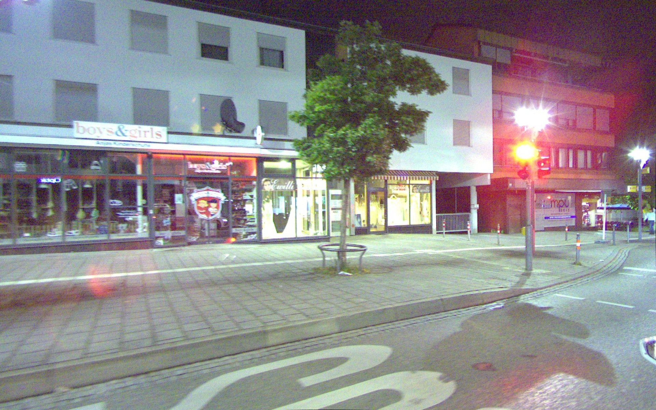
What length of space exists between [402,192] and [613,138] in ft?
78.6

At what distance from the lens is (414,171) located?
60.4 ft

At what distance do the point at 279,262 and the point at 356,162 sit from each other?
3288mm

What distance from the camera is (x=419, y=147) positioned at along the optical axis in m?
18.7

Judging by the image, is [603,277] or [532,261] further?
[532,261]

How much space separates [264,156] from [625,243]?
18.1 meters

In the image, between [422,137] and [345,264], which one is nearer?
[345,264]

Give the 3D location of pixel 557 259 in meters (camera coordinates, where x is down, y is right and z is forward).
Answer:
(1.56, 7.06, 10.45)

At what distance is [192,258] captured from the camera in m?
8.78

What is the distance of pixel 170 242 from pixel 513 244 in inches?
532

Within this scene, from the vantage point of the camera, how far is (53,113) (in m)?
12.4

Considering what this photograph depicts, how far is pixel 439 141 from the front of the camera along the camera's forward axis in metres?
19.2

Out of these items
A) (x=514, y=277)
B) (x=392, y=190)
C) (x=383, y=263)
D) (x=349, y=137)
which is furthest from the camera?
(x=392, y=190)

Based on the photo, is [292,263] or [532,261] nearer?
[292,263]

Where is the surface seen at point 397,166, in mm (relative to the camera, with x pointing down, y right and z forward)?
(-2126, 3613, 18145)

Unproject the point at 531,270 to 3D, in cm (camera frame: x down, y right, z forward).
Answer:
(154, 515, 862)

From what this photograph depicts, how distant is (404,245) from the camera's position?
12.7 meters

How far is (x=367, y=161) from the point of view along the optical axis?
22.9ft

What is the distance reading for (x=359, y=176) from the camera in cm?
811

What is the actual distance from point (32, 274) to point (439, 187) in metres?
23.1

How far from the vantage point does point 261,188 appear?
12332 mm

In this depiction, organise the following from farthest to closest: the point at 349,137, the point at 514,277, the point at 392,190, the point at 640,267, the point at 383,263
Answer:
1. the point at 392,190
2. the point at 640,267
3. the point at 383,263
4. the point at 514,277
5. the point at 349,137

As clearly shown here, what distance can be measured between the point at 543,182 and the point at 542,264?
13751 mm
